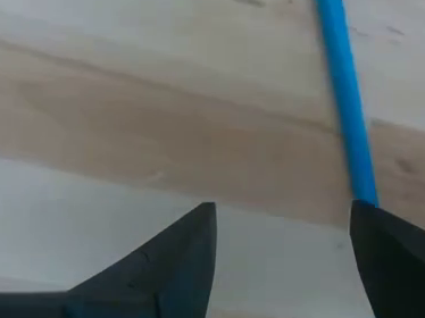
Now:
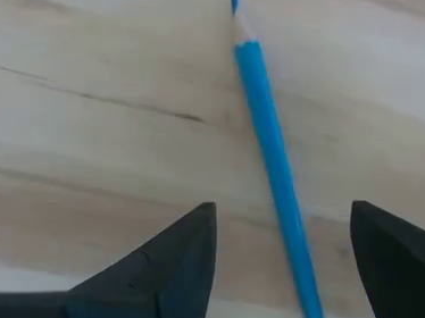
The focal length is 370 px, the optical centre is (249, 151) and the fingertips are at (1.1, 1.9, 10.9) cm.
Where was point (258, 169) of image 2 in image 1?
[320, 64]
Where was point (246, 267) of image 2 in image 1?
[302, 179]
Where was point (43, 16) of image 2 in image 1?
out of view
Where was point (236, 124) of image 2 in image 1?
[299, 9]
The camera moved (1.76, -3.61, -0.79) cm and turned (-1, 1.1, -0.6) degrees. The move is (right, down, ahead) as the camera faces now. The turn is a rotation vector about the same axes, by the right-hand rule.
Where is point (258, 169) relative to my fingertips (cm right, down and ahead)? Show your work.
Same point in image 1: (320, 64)
Lens distortion: small
Corrected for the turn = (320, 64) rotated by (1, -1.1, 0.6) degrees = (314, 58)
Parallax in y = 58 - 169 = -111 px
Pixels from centre = 58 - 151 = -93 px
Depth = (focal length × move down - pixels from centre × move ahead) / parallax = (370 × (-3.61) - (-93) × (-0.79)) / (-111) = (-1335.7 - 73.47) / (-111) = -1409.17 / (-111) = 12.7 cm
Right of the camera = (x - centre x) × depth / focal length = (258 - 249) × 12.7 / 370 = 0.3 cm
Down from the camera = (y - centre y) × depth / focal length = (169 - 151) × 12.7 / 370 = 0.6 cm
Offset = (right, down, depth) - fingertips = (0.3, 0.6, 12.7) - (1.1, 1.9, 10.9) = (-0.8, -1.3, 1.8) cm
Between the fingers? no
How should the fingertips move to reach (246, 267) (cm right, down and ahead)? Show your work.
Same point in image 1: (302, 179)
Lens distortion: small
Corrected for the turn = (302, 179) rotated by (1, -1.1, 0.6) degrees = (294, 173)
Parallax in y = 173 - 267 = -94 px
Pixels from centre = 173 - 151 = 22 px
Depth = (focal length × move down - pixels from centre × move ahead) / parallax = (370 × (-3.61) - 22 × (-0.79)) / (-94) = (-1335.7 - (-17.38)) / (-94) = -1318.32 / (-94) = 14.0 cm
Right of the camera = (x - centre x) × depth / focal length = (246 - 249) × 14.0 / 370 = -0.1 cm
Down from the camera = (y - centre y) × depth / focal length = (267 - 151) × 14.0 / 370 = 4.4 cm
Offset = (right, down, depth) - fingertips = (-0.1, 4.4, 14.0) - (1.1, 1.9, 10.9) = (-1.2, 2.5, 3.1) cm
Between the fingers? no
